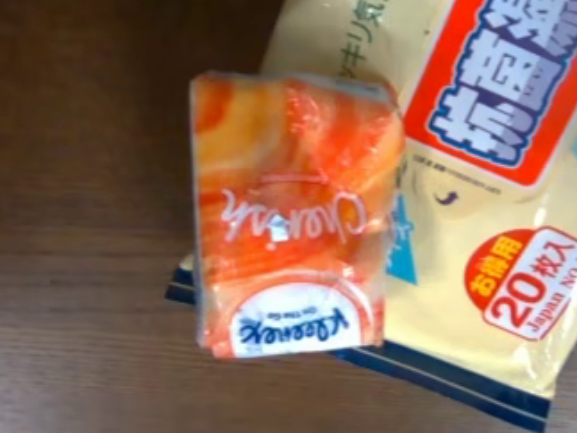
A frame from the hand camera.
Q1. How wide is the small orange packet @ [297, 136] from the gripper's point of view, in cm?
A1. 5.1 centimetres.

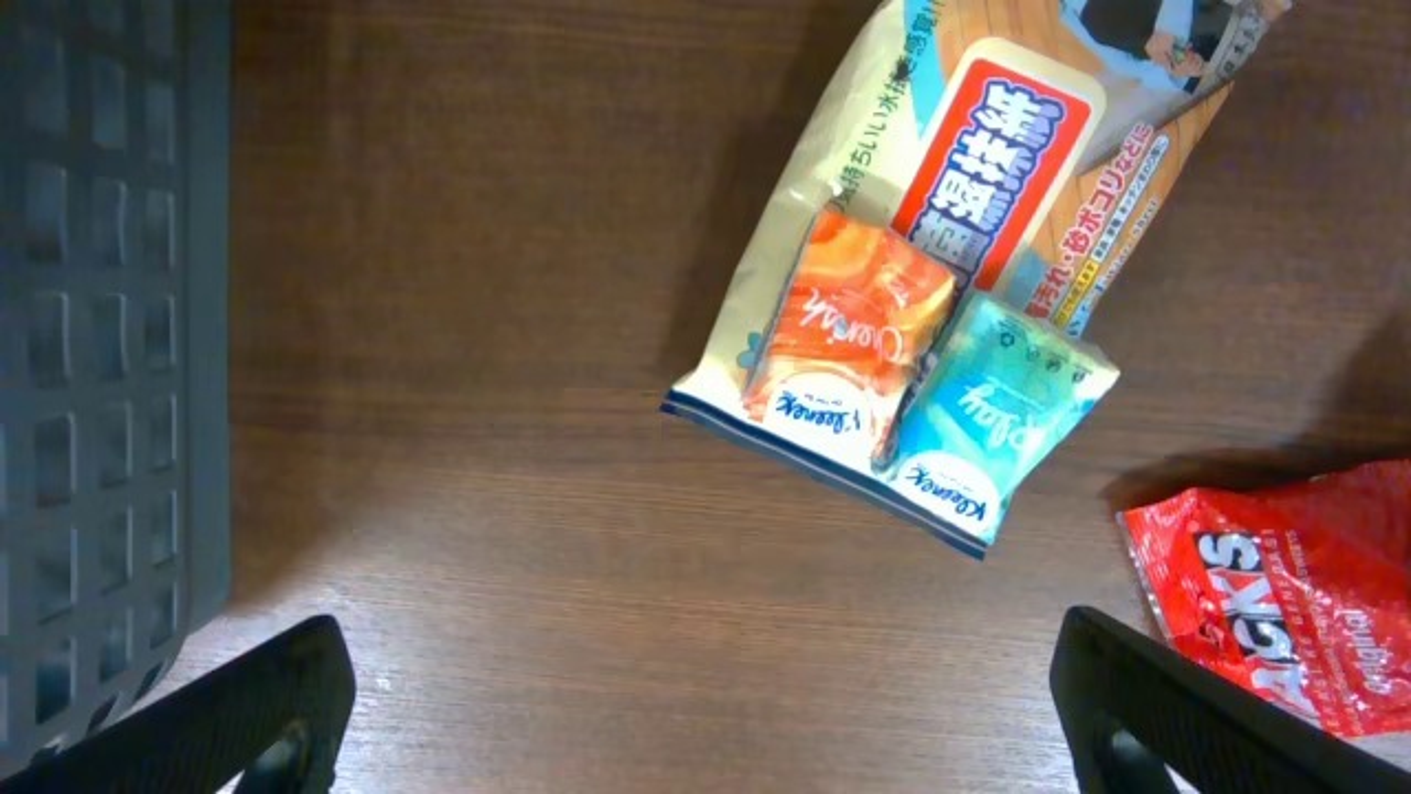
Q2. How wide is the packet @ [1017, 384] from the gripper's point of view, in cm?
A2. 4.5 centimetres.

